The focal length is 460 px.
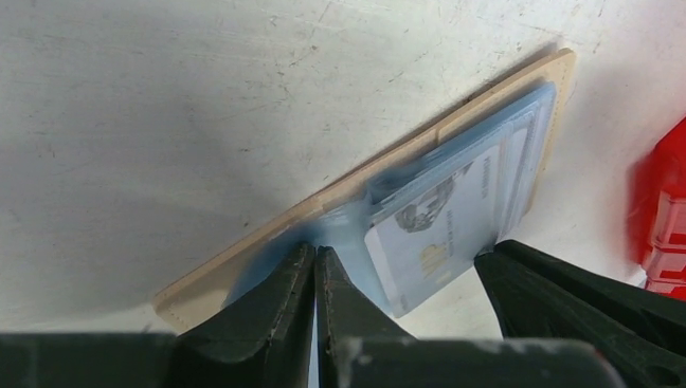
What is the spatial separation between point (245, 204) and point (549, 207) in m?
0.199

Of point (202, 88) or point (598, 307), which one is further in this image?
point (598, 307)

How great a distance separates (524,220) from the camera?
25.3cm

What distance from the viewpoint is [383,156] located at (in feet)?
0.478

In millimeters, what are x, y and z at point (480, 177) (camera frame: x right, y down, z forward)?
(51, -6, 171)

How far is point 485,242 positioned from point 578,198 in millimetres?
99

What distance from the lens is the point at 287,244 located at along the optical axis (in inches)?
5.72

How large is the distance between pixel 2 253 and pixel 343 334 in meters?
0.076

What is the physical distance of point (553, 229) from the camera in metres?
0.290

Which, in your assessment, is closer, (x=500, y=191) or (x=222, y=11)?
(x=222, y=11)

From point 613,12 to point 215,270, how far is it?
6.57 inches

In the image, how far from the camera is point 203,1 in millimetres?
87

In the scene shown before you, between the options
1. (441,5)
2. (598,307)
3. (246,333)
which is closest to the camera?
(246,333)

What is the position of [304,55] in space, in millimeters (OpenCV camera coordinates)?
(-9, -32, 107)

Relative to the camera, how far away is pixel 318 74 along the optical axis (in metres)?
0.113

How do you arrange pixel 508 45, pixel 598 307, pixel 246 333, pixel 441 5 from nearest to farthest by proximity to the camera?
pixel 246 333 < pixel 441 5 < pixel 508 45 < pixel 598 307

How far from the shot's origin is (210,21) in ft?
0.294

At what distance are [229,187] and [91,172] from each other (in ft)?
0.111

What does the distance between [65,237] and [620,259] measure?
0.518 metres

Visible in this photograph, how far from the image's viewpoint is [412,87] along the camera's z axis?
135mm

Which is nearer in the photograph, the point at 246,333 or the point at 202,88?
the point at 246,333

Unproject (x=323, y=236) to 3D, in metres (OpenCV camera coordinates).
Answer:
(-0.007, 0.014, 0.151)

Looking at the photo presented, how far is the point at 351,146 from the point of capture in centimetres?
13.6
